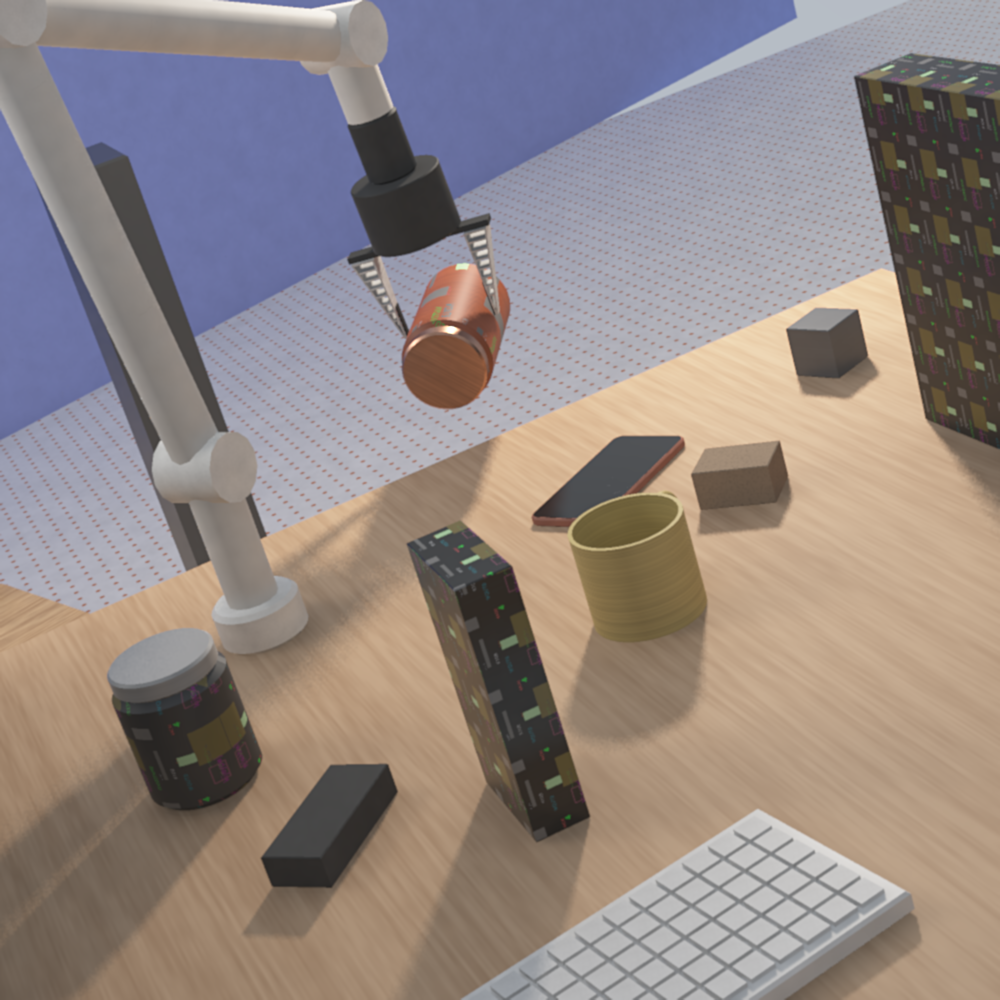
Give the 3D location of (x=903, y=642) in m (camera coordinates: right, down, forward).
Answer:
(0.265, 0.094, 1.302)

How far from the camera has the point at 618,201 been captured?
220.12 inches

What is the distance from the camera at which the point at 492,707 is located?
3.843 ft

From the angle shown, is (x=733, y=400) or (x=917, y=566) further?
(x=733, y=400)

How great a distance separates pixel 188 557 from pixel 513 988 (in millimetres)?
2211

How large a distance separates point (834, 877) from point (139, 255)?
6.919ft

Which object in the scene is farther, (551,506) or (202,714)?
(551,506)

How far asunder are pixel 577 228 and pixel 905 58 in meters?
4.001

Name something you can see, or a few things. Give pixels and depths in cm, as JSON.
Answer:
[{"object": "jar", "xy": [184, 719], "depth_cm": 132.9}]

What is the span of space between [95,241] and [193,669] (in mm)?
319

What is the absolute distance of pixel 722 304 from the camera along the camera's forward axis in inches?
181.18

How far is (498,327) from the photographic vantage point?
1788 millimetres

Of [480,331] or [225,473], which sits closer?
[225,473]

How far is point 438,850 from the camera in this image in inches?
48.58

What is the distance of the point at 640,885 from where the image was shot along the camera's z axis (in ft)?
3.670

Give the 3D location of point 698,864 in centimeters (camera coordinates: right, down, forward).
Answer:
(11.2, 20.5, 111.6)

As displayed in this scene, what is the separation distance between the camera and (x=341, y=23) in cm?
164.2

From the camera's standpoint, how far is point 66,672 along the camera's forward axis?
1.623m
